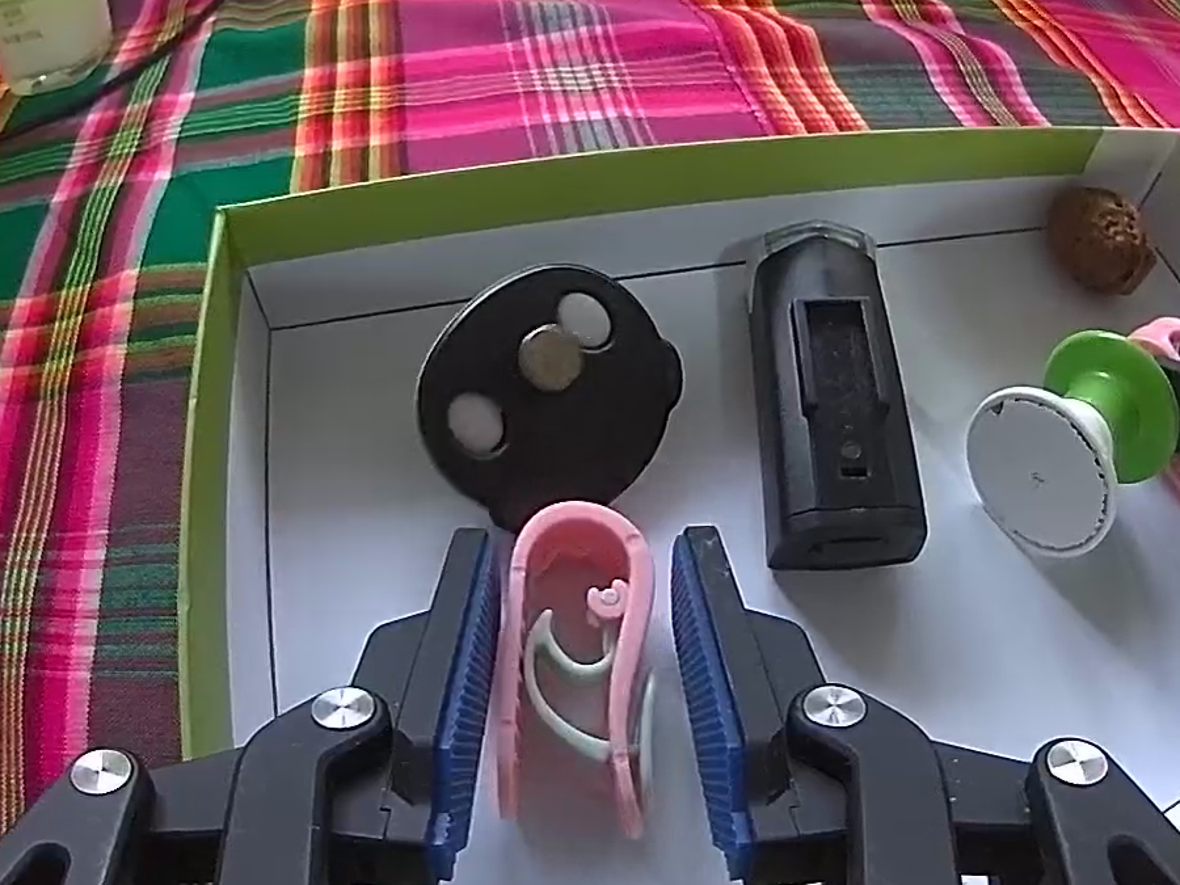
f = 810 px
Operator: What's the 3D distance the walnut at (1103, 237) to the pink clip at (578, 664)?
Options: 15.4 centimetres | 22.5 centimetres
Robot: 15.4 centimetres
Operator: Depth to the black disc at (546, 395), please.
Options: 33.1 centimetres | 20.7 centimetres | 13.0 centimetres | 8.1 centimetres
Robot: 13.0 centimetres
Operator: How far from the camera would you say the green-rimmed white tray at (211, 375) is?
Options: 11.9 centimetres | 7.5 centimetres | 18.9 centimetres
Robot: 11.9 centimetres
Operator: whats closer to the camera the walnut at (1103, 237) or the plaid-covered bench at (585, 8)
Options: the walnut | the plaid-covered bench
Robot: the walnut
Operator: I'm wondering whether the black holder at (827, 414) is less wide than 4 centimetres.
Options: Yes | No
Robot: Yes
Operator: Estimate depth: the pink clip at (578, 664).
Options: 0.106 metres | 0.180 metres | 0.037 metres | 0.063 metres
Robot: 0.106 metres
